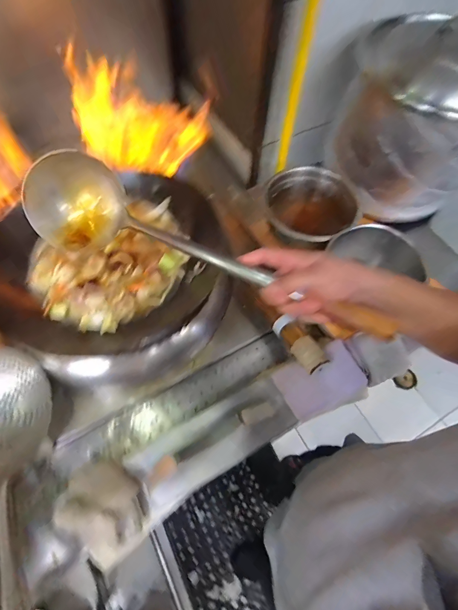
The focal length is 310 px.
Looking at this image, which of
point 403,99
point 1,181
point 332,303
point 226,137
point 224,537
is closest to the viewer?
point 332,303

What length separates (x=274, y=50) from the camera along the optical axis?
53.0 centimetres

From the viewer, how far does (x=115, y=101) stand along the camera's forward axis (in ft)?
2.03

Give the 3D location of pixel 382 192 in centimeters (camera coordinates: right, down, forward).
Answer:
(34.2, -25.1, 69.5)

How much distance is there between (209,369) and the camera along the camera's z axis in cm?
64.5

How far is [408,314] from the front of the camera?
1.214 ft

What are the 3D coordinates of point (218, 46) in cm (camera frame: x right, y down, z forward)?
(-2.0, -52.6, 63.2)

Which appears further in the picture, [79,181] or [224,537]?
[224,537]

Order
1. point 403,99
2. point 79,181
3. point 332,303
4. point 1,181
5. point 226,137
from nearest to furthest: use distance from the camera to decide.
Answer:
point 332,303
point 79,181
point 403,99
point 1,181
point 226,137

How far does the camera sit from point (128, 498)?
0.48 meters

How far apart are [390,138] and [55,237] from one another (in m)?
0.60

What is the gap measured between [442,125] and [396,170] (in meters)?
0.10

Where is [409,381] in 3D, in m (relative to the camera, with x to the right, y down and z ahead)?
(0.768, 0.324, 1.326)

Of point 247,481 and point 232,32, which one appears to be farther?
point 247,481

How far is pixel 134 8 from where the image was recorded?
2.392 feet

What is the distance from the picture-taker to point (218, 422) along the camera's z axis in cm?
55.7

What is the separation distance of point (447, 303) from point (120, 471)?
1.742 feet

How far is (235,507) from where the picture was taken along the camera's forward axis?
1134 mm

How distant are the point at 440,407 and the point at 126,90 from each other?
1.53 metres

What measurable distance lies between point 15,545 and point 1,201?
1.809 ft

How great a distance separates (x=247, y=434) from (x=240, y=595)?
855 millimetres

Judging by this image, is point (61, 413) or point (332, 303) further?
point (61, 413)

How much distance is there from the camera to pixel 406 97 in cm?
49.2
